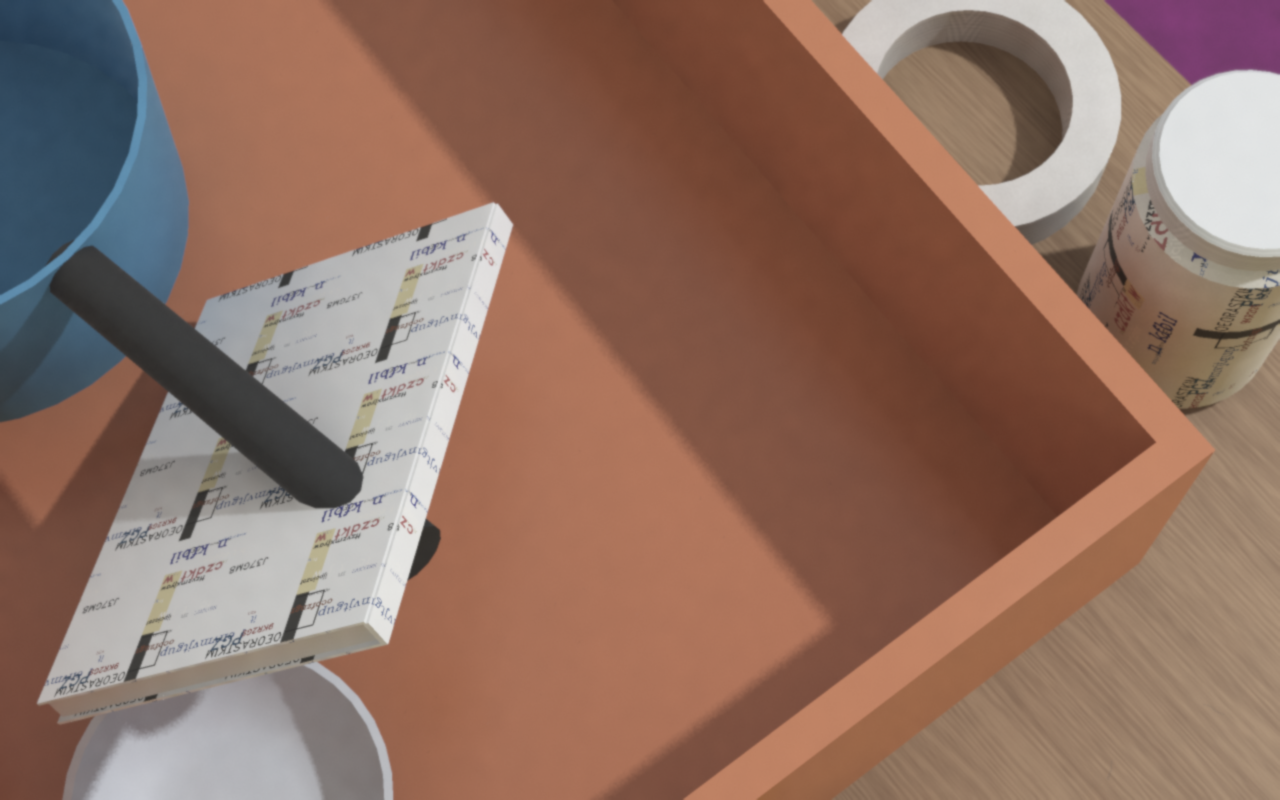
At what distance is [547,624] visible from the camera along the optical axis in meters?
0.838

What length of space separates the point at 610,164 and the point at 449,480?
0.467 ft

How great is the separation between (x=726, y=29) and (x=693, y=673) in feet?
0.761

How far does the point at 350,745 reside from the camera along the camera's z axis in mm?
807

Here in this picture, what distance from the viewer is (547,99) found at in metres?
0.915

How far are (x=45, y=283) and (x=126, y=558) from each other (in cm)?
9.8

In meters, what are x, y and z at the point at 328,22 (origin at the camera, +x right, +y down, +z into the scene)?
(-0.124, -0.150, 0.928)

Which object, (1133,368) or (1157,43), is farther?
(1157,43)

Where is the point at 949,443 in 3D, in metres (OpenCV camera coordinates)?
(0.115, 0.016, 0.863)

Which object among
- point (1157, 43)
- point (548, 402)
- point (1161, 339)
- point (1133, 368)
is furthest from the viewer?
point (1157, 43)

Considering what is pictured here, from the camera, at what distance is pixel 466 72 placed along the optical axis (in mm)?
920

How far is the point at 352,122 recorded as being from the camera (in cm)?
91.1

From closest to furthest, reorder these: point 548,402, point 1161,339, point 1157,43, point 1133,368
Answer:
point 1133,368, point 1161,339, point 548,402, point 1157,43

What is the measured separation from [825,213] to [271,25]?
0.777ft

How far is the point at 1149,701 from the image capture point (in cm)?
83.1

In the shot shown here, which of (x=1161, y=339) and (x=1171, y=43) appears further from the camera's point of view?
(x=1171, y=43)

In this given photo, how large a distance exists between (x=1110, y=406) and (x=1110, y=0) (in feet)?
4.227

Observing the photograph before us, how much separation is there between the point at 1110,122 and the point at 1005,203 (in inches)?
2.13

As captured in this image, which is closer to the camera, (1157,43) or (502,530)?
(502,530)

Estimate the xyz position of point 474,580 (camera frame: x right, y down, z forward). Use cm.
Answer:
(-6.0, 6.5, 84.4)

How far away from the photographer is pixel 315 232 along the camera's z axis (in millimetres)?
894

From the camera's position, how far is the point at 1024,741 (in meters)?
0.826

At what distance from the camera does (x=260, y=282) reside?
856mm
